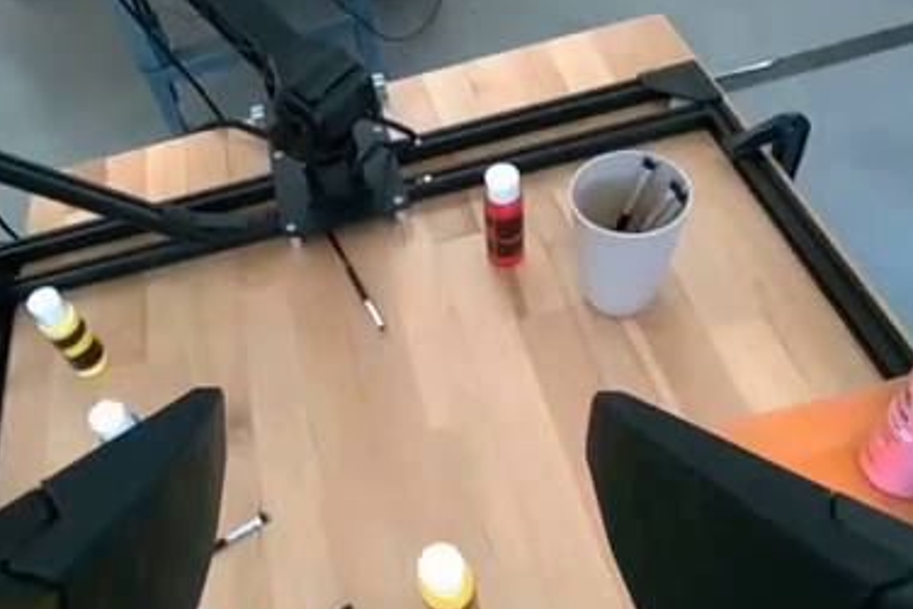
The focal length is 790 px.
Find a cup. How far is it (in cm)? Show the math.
Pixel: (622, 258)
Endpoints: (592, 304), (644, 153)
Apparent span = sqrt((644 - 592)^2 + (304 - 153)^2) = 160 px
True span: about 12.8 cm
Depth = focal length * true span / apparent span = 790 * 12.8 / 160 = 63.2 cm
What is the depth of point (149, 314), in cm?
76.0
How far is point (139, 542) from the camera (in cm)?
7.3
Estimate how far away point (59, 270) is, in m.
0.803
